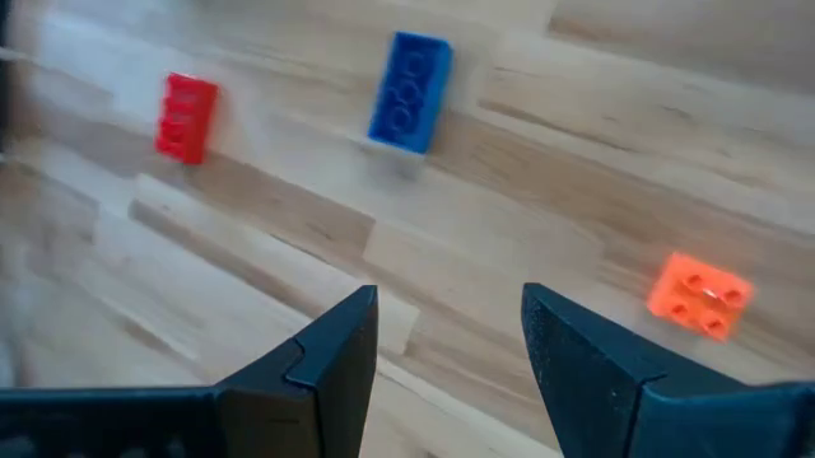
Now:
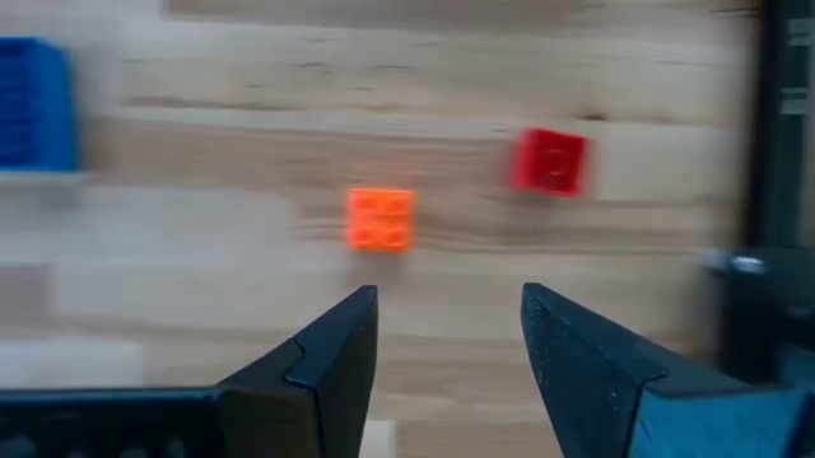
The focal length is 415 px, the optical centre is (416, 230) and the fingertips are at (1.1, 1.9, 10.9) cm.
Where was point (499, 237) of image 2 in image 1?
out of view
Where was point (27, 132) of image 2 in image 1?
[406, 115]
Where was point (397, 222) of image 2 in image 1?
[721, 307]
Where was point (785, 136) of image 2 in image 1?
out of view
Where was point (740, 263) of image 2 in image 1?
out of view
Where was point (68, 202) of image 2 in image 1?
[407, 176]
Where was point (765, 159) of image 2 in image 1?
out of view
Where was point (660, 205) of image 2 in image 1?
out of view
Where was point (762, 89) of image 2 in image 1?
out of view
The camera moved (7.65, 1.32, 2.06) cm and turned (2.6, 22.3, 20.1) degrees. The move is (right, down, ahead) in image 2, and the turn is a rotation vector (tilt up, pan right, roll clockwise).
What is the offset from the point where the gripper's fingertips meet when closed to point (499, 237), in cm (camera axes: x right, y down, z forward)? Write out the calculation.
Same point in image 1: out of view, so can't triangulate
Estimated depth ≈ 24.0 cm
Right of the camera = (x - centre x) × depth / focal length = (499 - 416) × 24.0 / 415 = 4.8 cm
Down from the camera = (y - centre y) × depth / focal length = (237 - 230) × 24.0 / 415 = 0.4 cm
Offset = (right, down, depth) - fingertips = (4.8, 0.4, 24.0) - (1.1, 1.9, 10.9) = (3.7, -1.5, 13.1) cm
Would the fingertips close on that exact spot? no
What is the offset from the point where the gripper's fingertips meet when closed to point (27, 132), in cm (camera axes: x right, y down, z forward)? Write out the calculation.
Same point in image 1: (406, 115)
Lens distortion: small
With the camera's turn undone = (406, 115) rotated by (-2.6, -22.3, -20.1) degrees = (197, 165)
Shift in x = 197 - 27 = 170 px
Pixels from centre = 197 - 416 = -219 px
Depth = (focal length × move right - pixels from centre × move ahead) / shift = (415 × 7.65 - (-219) × 2.06) / 170 = (3174.75 - (-451.14)) / 170 = 3625.89 / 170 = 21.3 cm
Right of the camera ≈ -20.3 cm
Down from the camera ≈ -5.1 cm
Offset = (right, down, depth) - fingertips = (-20.3, -5.1, 21.3) - (1.1, 1.9, 10.9) = (-21.4, -7.0, 10.4) cm
Would the fingertips close on that exact spot? no
